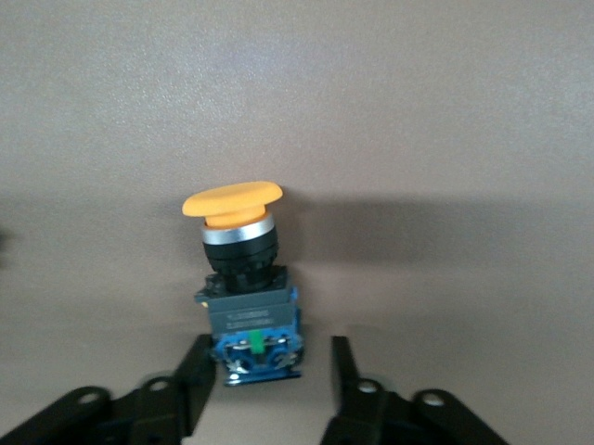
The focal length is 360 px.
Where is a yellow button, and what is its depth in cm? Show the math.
Pixel: (238, 204)
Edges: (185, 214), (279, 197)
Span in pixels = √((279 − 185)² + (214 − 197)²) = 96 px
Real span ≈ 3.8 cm
Depth = focal length × real span / span in pixels = 360 × 3.8 / 96 = 14.2 cm
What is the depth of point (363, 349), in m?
0.177
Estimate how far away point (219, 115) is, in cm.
15.6
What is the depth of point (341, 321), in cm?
17.4
